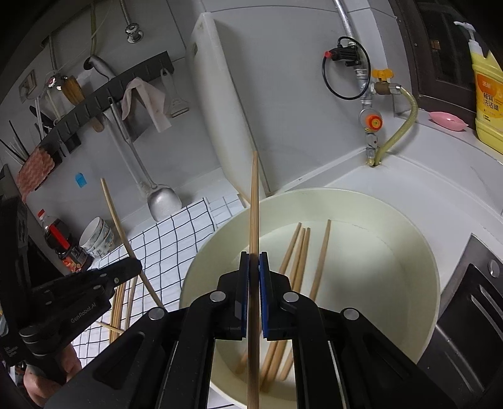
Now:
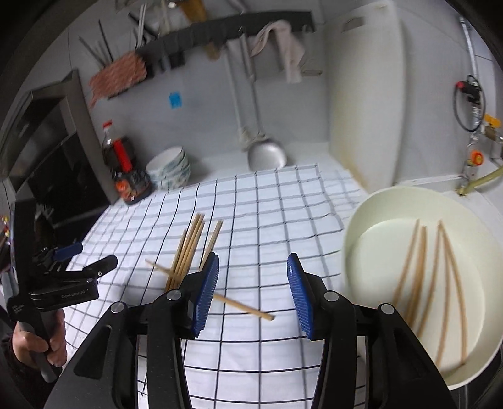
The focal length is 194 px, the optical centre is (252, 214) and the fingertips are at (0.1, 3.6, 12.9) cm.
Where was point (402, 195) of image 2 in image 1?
[261, 210]
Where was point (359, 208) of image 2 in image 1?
[212, 239]
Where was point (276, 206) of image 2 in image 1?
[173, 251]
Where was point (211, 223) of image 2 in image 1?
[130, 279]
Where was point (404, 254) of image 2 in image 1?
[279, 265]
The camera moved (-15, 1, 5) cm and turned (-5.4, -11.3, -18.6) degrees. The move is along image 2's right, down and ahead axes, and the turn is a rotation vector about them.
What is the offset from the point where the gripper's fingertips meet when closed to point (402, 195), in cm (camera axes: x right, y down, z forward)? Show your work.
Same point in image 1: (261, 210)
Lens distortion: too large to triangulate
Estimated depth: about 23.5 cm
Right of the camera: about 23.6 cm
Down from the camera: about -3.0 cm
From the fingertips = (right, down, depth) - fingertips = (23.6, -3.0, 23.5) - (0.1, 3.6, 12.9) = (23.5, -6.6, 10.6) cm
Between the fingers? no
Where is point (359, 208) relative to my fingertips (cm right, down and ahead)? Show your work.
Same point in image 1: (212, 239)
Lens distortion: too large to triangulate
Estimated depth: about 22.0 cm
Right of the camera: about 13.7 cm
Down from the camera: about -0.8 cm
From the fingertips = (right, down, depth) - fingertips = (13.7, -0.8, 22.0) - (0.1, 3.6, 12.9) = (13.6, -4.4, 9.1) cm
Between the fingers? no
